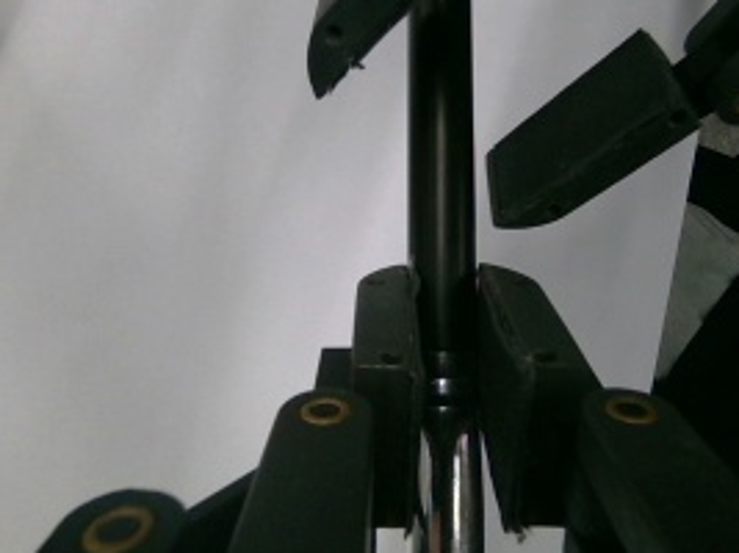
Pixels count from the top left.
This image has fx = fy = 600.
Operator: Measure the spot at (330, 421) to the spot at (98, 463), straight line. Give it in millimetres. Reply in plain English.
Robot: Taking depth into account, the spot at (330, 421) and the spot at (98, 463) are 165 mm apart.
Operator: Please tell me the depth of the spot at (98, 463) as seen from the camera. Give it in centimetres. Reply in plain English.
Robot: From the viewpoint of this photo, the spot at (98, 463) is 20.1 cm away.
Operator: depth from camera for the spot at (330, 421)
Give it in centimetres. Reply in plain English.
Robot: The spot at (330, 421) has a depth from the camera of 6.7 cm.
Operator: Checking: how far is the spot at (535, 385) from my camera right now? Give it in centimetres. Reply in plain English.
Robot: The estimated depth of the spot at (535, 385) from the camera is 7.2 cm.
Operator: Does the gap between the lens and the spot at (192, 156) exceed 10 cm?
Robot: yes
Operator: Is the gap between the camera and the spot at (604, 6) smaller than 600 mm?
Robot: yes
